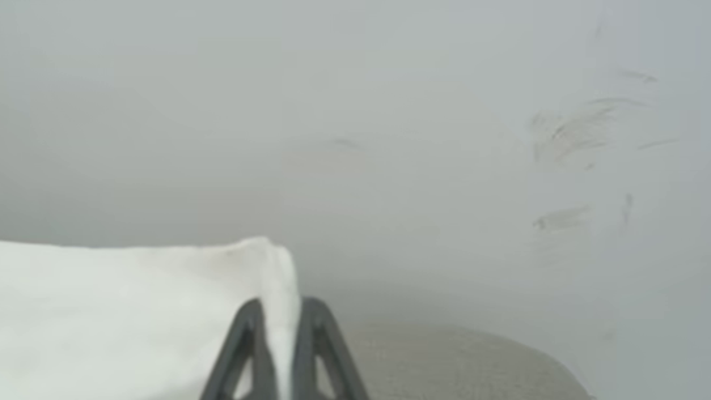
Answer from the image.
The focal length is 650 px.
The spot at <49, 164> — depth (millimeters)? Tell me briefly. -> About 549 mm.
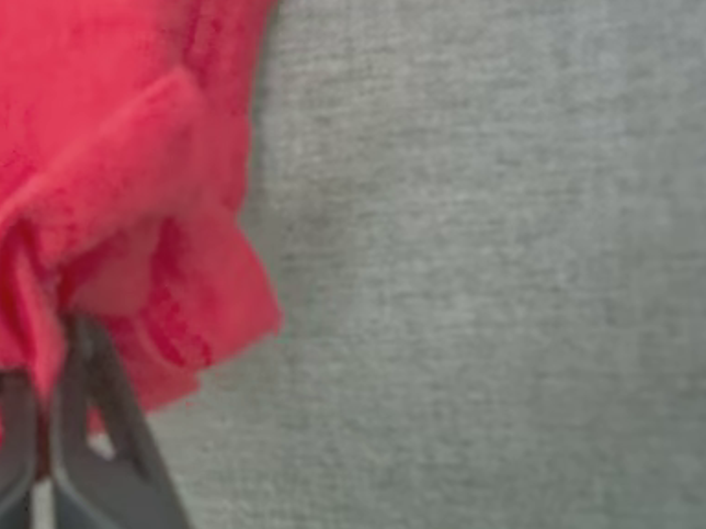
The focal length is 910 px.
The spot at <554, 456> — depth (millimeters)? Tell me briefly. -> About 147 mm.
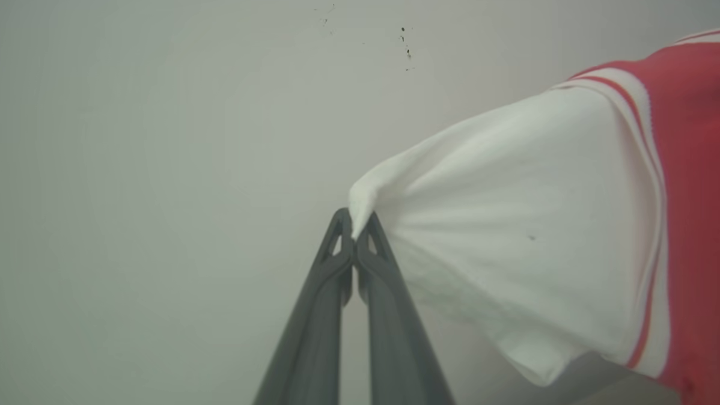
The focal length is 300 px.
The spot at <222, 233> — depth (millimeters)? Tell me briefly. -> About 393 mm.
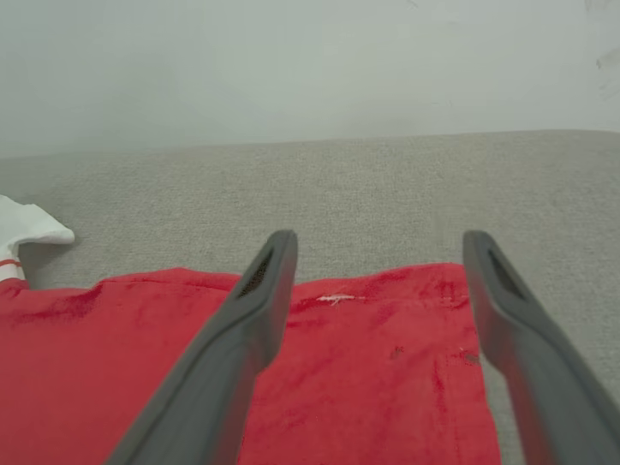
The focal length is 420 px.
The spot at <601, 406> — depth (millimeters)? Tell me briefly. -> About 59 mm.
